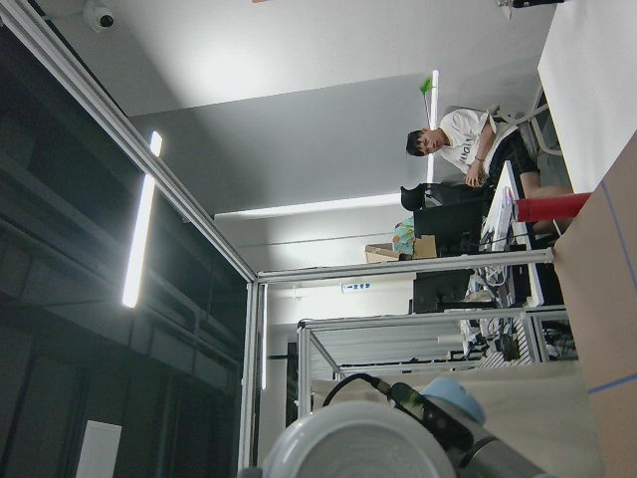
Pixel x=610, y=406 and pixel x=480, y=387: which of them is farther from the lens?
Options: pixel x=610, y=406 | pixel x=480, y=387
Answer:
pixel x=480, y=387
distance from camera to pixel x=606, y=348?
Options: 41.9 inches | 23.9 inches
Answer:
41.9 inches
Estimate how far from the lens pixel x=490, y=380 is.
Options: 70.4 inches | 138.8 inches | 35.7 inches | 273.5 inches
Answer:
70.4 inches
